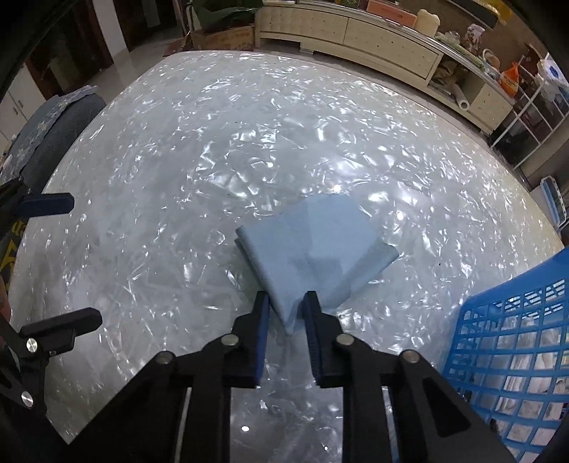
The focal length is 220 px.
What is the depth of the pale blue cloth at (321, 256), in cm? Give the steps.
Real size ≈ 6.6 cm
Edges: (293, 205), (346, 299)
Size in the image = sqrt((346 - 293)^2 + (299 - 205)^2) = 108 px
Depth = focal length * real size / size in the image = 220 * 6.6 / 108 = 13.4 cm
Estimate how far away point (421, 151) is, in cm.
17.7
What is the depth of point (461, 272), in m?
0.137
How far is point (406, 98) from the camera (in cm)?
21.1
